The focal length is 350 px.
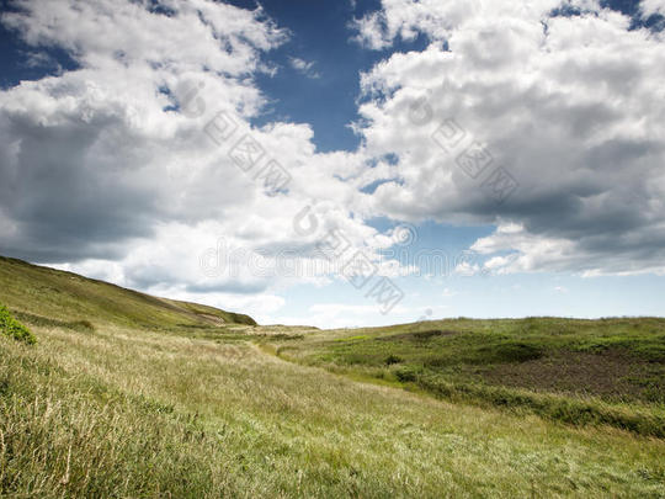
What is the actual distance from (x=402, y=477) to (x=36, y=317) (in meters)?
39.8

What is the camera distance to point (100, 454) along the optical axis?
14.1 ft

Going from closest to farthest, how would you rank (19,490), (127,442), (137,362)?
(19,490) → (127,442) → (137,362)

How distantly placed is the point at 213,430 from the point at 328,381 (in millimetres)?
16930

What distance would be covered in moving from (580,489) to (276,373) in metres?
18.8

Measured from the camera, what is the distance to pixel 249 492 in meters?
4.68

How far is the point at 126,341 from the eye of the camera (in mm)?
29784

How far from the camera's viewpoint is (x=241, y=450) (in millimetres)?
7121

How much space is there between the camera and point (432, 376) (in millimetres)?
26621

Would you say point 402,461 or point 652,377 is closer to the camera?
point 402,461

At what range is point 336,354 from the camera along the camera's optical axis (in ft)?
149

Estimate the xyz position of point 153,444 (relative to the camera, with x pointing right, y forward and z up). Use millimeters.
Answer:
(-2752, 5434, -3014)

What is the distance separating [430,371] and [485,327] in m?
30.5

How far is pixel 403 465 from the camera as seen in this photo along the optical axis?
783 cm

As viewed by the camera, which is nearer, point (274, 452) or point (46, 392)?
point (46, 392)

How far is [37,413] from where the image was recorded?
15.3 ft

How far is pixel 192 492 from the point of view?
4467mm

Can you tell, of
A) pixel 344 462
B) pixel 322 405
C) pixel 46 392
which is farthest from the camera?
pixel 322 405

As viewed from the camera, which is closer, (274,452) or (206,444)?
(206,444)

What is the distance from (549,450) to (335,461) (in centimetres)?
855

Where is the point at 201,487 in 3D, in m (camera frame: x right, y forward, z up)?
(-1.69, 4.53, -3.08)

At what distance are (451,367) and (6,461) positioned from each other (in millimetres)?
30348

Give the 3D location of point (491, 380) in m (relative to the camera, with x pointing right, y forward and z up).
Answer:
(11.39, 24.21, -9.36)
